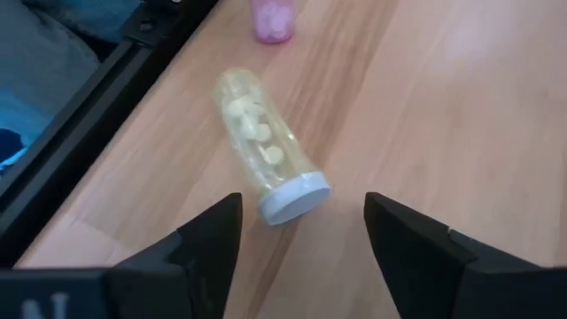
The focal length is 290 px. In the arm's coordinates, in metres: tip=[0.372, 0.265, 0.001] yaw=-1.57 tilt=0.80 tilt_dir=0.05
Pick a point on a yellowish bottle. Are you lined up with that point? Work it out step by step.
Yellowish bottle: at (292, 185)
Going straight down, the gripper lands at: (310, 209)
Offset right in the picture ~ -0.007 m
Offset up in the picture ~ 0.005 m
Picture right, in the arm's axes = (cos(yaw), sin(yaw)) = (cos(-1.57), sin(-1.57)) = (0.001, -1.000)
Picture up, in the arm's axes = (-sin(yaw), cos(yaw)) = (1.000, 0.001)
Move = offset right * picture right + offset up * picture up = -0.007 * (0.001, -1.000) + 0.005 * (1.000, 0.001) = (0.005, 0.007) m
Target = tip + move = (0.372, 0.265) + (0.005, 0.007) = (0.377, 0.272) m
Length of the move = sqrt(0.005**2 + 0.007**2) = 0.009 m
Lined up (within 0.02 m)? 0.009 < 0.02, so yes
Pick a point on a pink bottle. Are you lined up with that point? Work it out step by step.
Pink bottle: at (278, 27)
Going straight down, the gripper lands at: (310, 209)
Offset right in the picture ~ -0.013 m
Offset up in the picture ~ 0.091 m
Picture right, in the arm's axes = (cos(yaw), sin(yaw)) = (cos(-1.57), sin(-1.57)) = (0.001, -1.000)
Picture up, in the arm's axes = (-sin(yaw), cos(yaw)) = (1.000, 0.001)
Move = offset right * picture right + offset up * picture up = -0.013 * (0.001, -1.000) + 0.091 * (1.000, 0.001) = (0.091, 0.013) m
Target = tip + move = (0.372, 0.265) + (0.091, 0.013) = (0.463, 0.278) m
Length of the move = sqrt(0.091**2 + 0.013**2) = 0.092 m
Lined up (within 0.02 m)? 0.092 >= 0.02, so no
